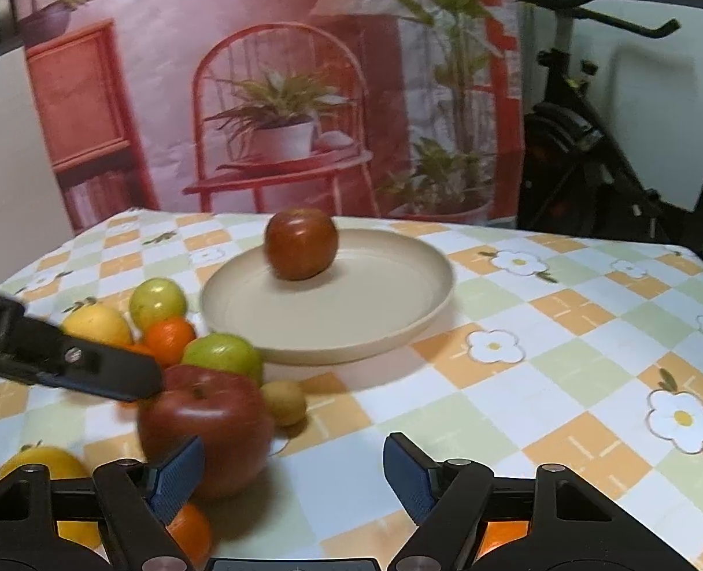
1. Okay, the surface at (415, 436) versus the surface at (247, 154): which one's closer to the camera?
The surface at (415, 436).
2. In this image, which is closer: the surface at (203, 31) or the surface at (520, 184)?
The closer one is the surface at (203, 31).
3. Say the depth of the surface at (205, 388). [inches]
The surface at (205, 388) sits about 6.4 in away.
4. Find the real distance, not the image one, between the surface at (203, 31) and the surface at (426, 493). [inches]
Best guess: 37.7 in.
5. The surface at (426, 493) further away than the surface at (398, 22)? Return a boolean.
False
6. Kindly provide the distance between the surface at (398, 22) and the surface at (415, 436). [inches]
My estimate is 40.1 in.
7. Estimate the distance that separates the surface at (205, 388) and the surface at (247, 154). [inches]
I'd say 33.6 in.
